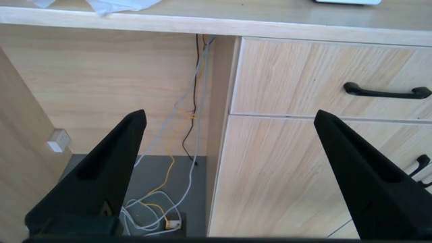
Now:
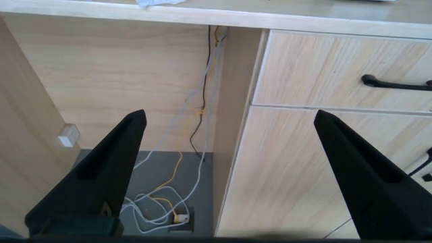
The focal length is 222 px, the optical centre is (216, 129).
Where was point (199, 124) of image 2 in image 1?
[191, 128]
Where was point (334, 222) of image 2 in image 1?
[328, 228]
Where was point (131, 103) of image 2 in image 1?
[121, 108]
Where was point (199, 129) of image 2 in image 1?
[191, 133]
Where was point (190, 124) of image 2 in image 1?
[181, 128]
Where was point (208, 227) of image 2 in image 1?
[200, 233]
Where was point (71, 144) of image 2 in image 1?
[61, 150]
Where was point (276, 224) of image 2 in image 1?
[267, 231]
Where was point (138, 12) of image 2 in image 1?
[97, 20]
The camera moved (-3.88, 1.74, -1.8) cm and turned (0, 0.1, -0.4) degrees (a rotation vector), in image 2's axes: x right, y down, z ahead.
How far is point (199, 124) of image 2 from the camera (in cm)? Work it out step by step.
Same point in image 1: (191, 128)
Lens distortion: small
Without the rotation = (191, 128) rotated by (0, -0.1, 0.4) degrees = (191, 128)
Parallax in x = 191 − 199 = -8 px, too small to triangulate
Depth by eye ≈ 107.5 cm
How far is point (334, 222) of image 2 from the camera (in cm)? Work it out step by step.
Same point in image 1: (328, 228)
Lens distortion: small
Without the rotation = (328, 228) rotated by (0, -0.1, 0.4) degrees = (327, 229)
Parallax in x = 327 − 334 = -7 px, too small to triangulate
Depth by eye ≈ 78.8 cm
